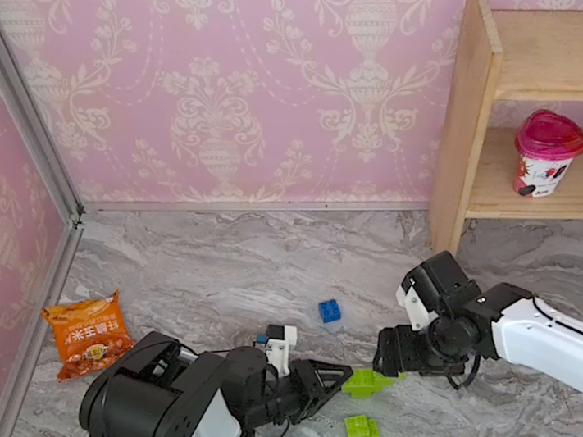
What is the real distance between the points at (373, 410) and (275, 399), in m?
0.171
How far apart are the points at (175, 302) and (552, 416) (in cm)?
65.9
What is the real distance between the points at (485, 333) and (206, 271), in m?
0.613
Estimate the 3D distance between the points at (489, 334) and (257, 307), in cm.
51.2
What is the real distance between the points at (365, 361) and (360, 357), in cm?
1.0
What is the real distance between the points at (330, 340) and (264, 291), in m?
0.159
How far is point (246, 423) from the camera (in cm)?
81.5
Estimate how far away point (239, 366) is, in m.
0.808
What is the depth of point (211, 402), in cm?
62.0
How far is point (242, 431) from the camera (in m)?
0.783
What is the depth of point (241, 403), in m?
0.798
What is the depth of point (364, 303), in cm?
108.0
